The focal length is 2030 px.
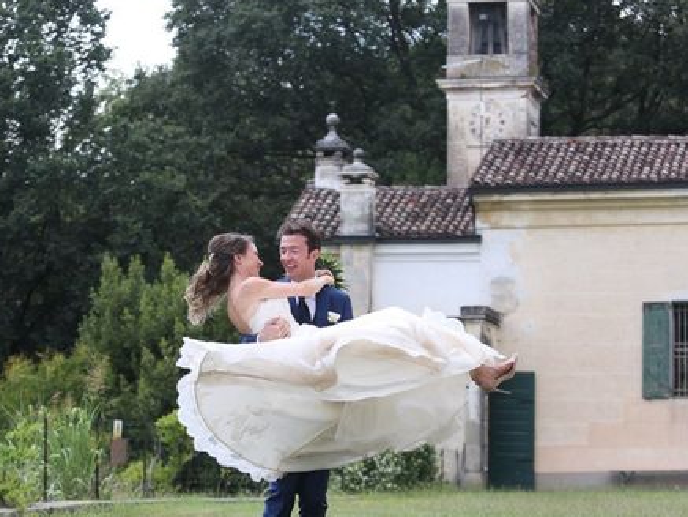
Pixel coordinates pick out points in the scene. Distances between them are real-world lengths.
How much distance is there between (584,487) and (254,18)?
22.0 meters

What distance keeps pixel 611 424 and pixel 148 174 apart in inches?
742

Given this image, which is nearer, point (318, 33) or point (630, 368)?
point (630, 368)

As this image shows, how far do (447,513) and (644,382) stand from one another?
1233 centimetres

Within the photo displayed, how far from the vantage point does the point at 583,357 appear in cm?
3394

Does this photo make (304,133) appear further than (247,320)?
Yes

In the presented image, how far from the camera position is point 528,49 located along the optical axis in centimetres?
3977

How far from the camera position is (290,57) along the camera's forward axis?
53.1m

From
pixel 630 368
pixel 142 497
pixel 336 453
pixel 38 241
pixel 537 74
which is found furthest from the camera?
pixel 38 241

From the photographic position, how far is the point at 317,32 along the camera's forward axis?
52.7 metres

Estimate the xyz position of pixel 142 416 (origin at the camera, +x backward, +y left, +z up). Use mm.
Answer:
(-33355, 3322, -2609)

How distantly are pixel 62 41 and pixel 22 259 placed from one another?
5.71 metres

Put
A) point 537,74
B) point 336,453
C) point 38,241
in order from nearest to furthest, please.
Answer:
point 336,453 → point 537,74 → point 38,241

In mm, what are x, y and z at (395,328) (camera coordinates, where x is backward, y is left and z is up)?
(-10225, -262, -353)

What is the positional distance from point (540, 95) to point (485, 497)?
46.1 feet

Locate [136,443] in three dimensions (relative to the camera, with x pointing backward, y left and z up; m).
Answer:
(-32.57, 3.35, -2.98)

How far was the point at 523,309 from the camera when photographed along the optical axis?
112 ft

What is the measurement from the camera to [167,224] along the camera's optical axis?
5048cm

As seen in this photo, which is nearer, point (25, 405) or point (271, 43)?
point (25, 405)

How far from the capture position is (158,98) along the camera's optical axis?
55115 mm

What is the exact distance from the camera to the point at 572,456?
33.8 meters

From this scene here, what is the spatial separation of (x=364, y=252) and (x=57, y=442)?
1132cm

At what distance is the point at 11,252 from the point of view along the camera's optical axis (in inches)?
2000
